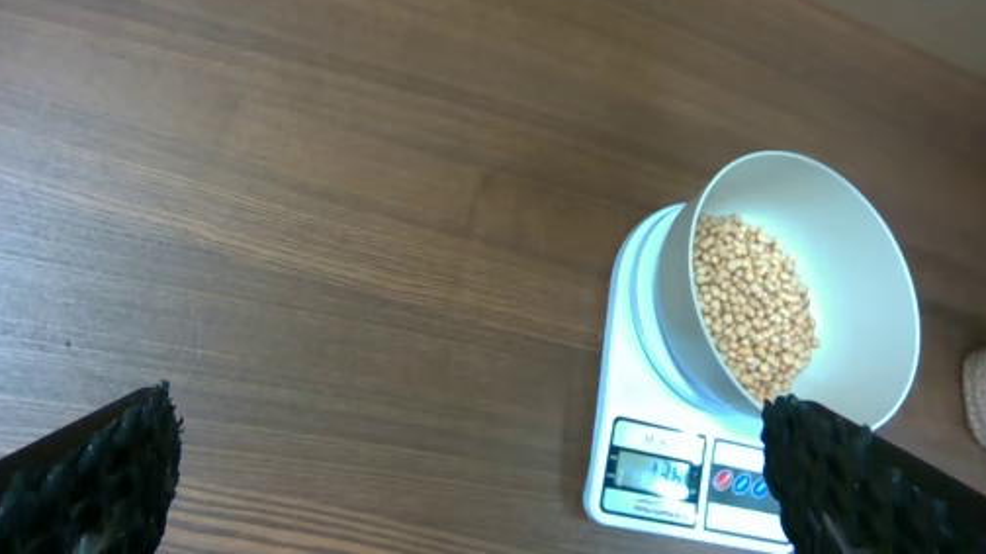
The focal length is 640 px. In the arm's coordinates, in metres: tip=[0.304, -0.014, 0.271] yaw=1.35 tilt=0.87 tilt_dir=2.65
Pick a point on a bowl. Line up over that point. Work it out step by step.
Bowl: pixel (783, 190)
Spot straight below the gripper: (327, 442)
Error right in the picture: about 0.268 m
Error up in the picture: about 0.158 m
Picture right, in the arm's axes = (cos(yaw), sin(yaw)) = (cos(1.35), sin(1.35)) = (0.219, 0.976)
Picture up, in the arm's axes = (-sin(yaw), cos(yaw)) = (-0.976, 0.219)
Move = error right * picture right + error up * picture up = 0.268 * (0.219, 0.976) + 0.158 * (-0.976, 0.219) = (-0.096, 0.296) m
Goal = tip + move = (0.304, -0.014) + (-0.096, 0.296) = (0.208, 0.282) m
Length of the move = sqrt((-0.096)^2 + 0.296^2) = 0.311 m
Lined up before the move (within 0.02 m)? 0.311 >= 0.02, so no
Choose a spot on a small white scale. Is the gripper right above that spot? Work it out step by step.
Small white scale: pixel (673, 484)
Spot straight below the gripper: (327, 442)
Error right in the picture: about 0.209 m
Error up in the picture: about -0.021 m
Picture right, in the arm's axes = (cos(yaw), sin(yaw)) = (cos(1.35), sin(1.35)) = (0.219, 0.976)
Picture up, in the arm's axes = (-sin(yaw), cos(yaw)) = (-0.976, 0.219)
Move = error right * picture right + error up * picture up = 0.209 * (0.219, 0.976) + (-0.021) * (-0.976, 0.219) = (0.066, 0.199) m
Goal = tip + move = (0.304, -0.014) + (0.066, 0.199) = (0.370, 0.185) m
Length of the move = sqrt(0.066^2 + 0.199^2) = 0.210 m
Lined up (within 0.02 m)? 0.210 >= 0.02, so no
